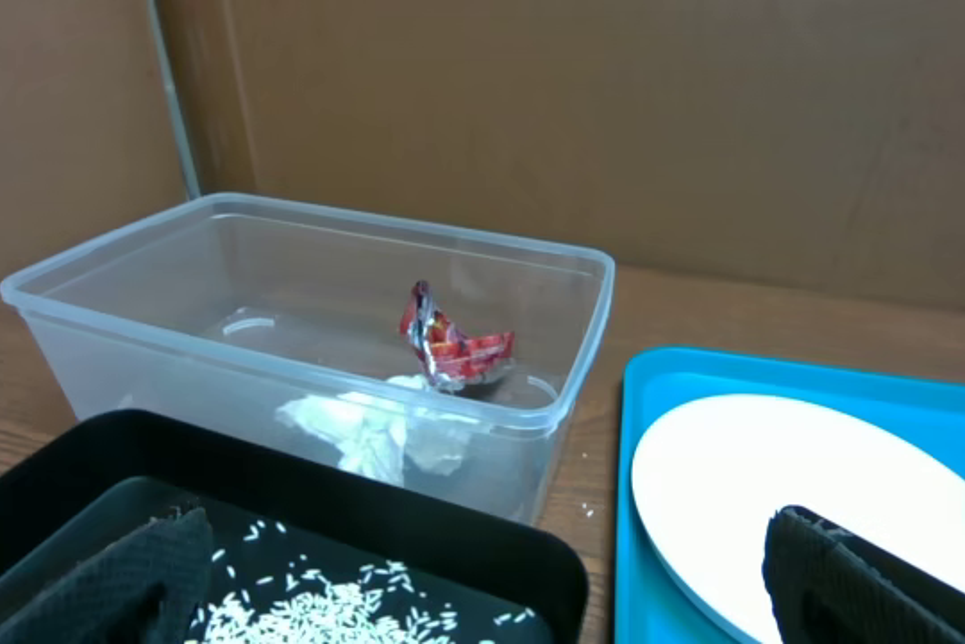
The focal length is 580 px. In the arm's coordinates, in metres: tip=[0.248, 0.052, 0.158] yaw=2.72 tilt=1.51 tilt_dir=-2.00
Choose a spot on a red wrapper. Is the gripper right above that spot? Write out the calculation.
Red wrapper: pixel (463, 360)
Spot straight below the gripper: below the picture
Gap right in the picture ≈ -0.009 m
Gap up in the picture ≈ 0.223 m
Picture right, in the arm's axes = (cos(yaw), sin(yaw)) = (cos(2.72), sin(2.72)) = (-0.912, 0.409)
Picture up, in the arm's axes = (-sin(yaw), cos(yaw)) = (-0.409, -0.912)
Move = gap right × picture right + gap up × picture up = -0.009 × (-0.912, 0.409) + 0.223 × (-0.409, -0.912) = (-0.083, -0.207) m
New position = tip + move = (0.248, 0.052) + (-0.083, -0.207) = (0.165, -0.155) m
Length of the move = √((-0.083)² + (-0.207)²) = 0.223 m
Lined up (within 0.02 m)? 0.223 ≥ 0.02, so no
